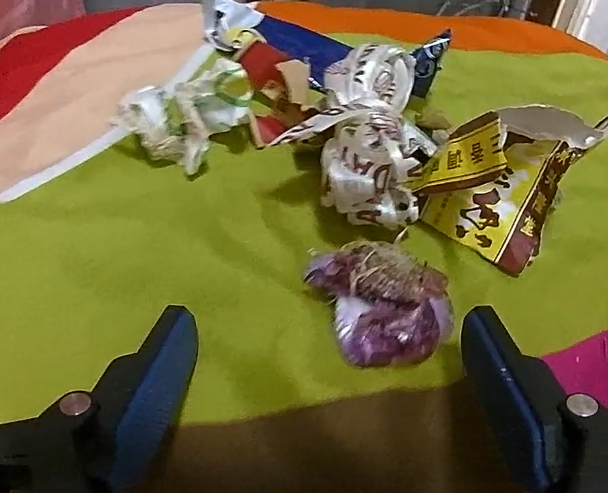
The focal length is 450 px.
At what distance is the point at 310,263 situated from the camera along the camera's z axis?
14.2 cm

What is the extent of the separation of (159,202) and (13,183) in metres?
0.059

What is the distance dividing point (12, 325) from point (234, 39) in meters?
0.179

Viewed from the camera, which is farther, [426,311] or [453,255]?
[453,255]

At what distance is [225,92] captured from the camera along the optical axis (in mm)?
174

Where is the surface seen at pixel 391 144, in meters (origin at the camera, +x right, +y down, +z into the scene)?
(0.030, -0.035, 0.150)

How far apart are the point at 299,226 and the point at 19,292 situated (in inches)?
3.85

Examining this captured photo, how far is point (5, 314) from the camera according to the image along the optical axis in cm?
10.9

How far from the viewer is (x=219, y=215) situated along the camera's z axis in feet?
0.520

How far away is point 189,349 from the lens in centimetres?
11.1

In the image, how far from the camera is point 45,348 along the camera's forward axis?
0.352 feet

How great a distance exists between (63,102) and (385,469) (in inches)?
7.72

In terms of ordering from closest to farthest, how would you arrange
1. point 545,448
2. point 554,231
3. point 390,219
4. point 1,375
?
point 545,448 → point 1,375 → point 390,219 → point 554,231

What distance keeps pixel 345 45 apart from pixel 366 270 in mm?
159

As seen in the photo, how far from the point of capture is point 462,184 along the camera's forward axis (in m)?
0.144

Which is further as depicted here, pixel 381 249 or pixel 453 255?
pixel 453 255

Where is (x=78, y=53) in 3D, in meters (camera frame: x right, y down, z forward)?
(-0.124, -0.101, 0.207)

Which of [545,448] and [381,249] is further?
[381,249]

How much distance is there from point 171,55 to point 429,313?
18.4cm

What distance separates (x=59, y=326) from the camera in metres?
0.112

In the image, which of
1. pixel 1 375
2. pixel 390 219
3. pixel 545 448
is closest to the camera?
pixel 545 448

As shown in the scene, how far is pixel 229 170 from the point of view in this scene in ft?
0.587

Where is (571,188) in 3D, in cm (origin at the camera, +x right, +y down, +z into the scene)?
(12.9, -2.5, 18.8)
